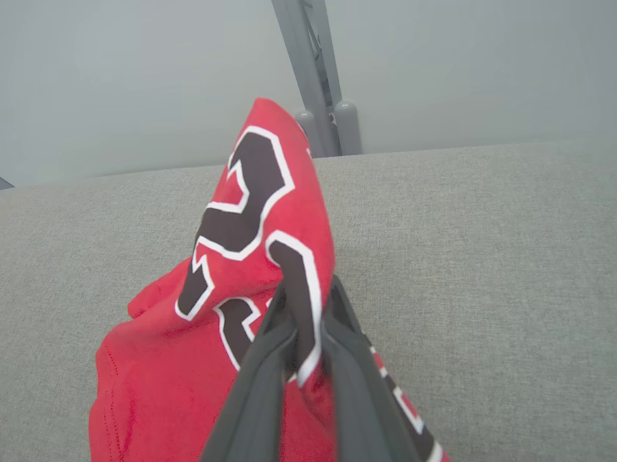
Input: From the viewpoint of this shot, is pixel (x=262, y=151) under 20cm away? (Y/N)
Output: Y
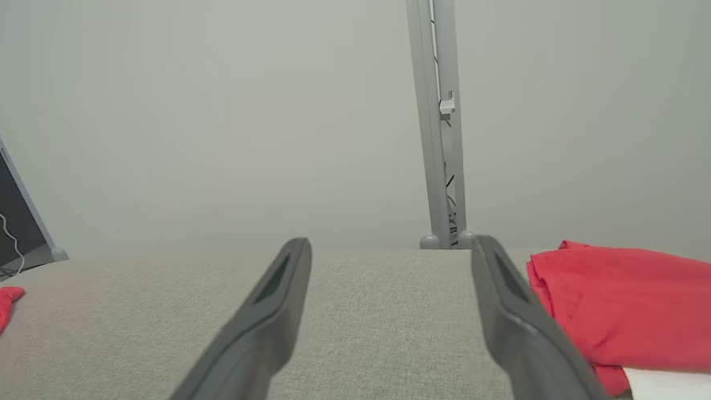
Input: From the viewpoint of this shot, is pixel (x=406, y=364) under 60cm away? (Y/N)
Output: Y
